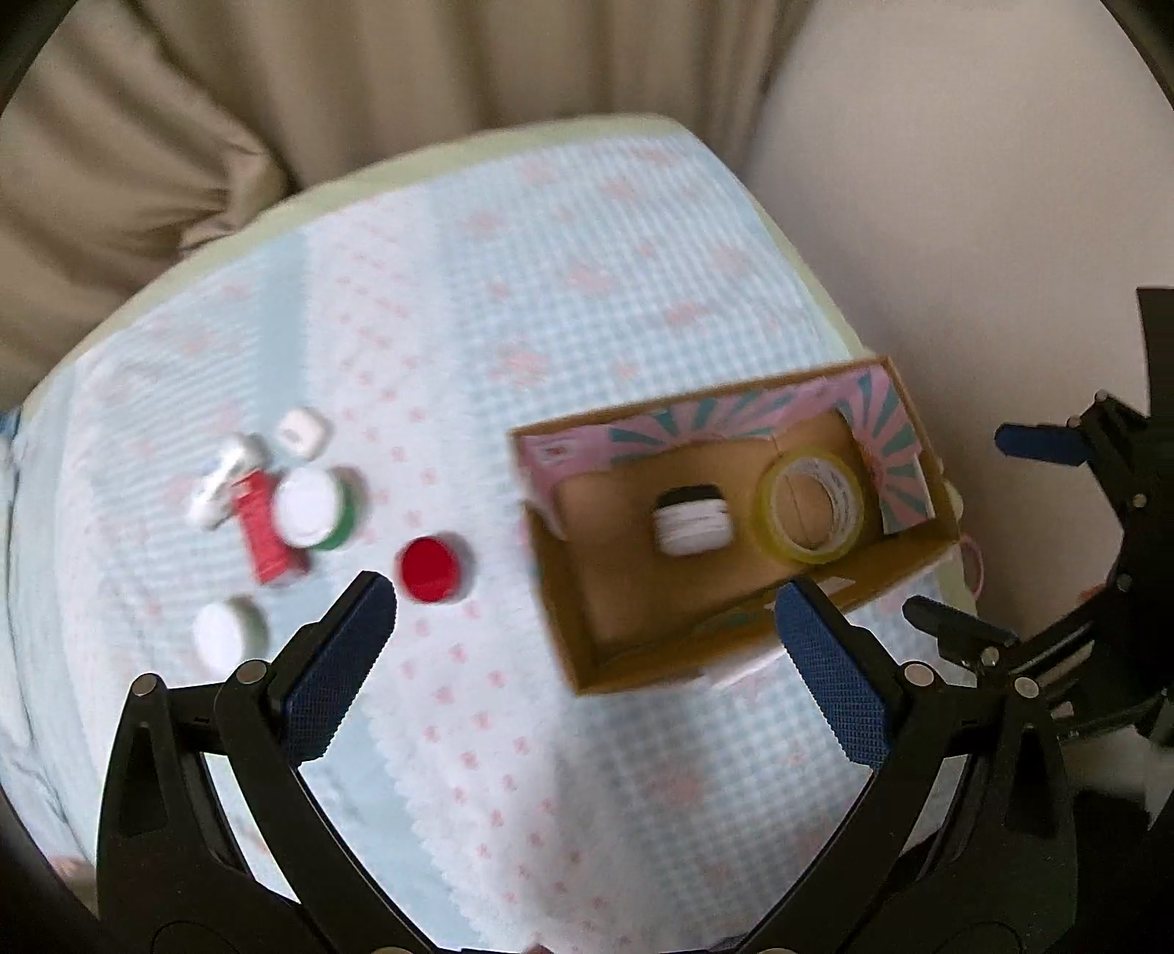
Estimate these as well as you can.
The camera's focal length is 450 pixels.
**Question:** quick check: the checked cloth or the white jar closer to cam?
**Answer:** the white jar

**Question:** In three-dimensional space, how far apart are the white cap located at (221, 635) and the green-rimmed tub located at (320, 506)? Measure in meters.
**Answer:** 0.196 metres

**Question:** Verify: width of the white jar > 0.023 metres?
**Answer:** yes

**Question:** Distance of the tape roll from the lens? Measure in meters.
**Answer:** 0.391 metres

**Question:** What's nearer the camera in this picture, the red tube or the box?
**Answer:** the box

